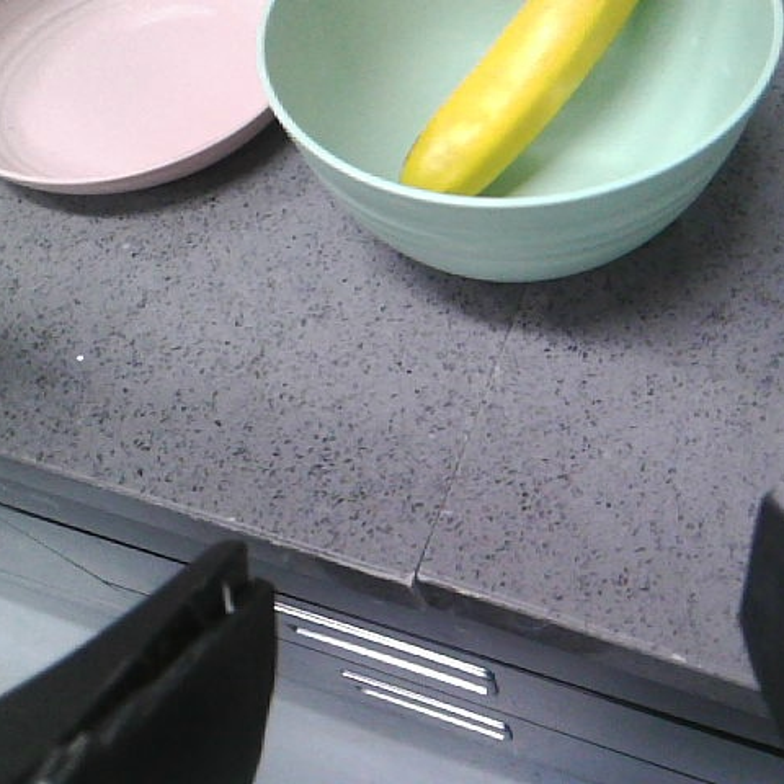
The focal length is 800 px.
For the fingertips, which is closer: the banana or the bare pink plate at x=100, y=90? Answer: The banana.
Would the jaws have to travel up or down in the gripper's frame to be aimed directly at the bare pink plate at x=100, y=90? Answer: Up.
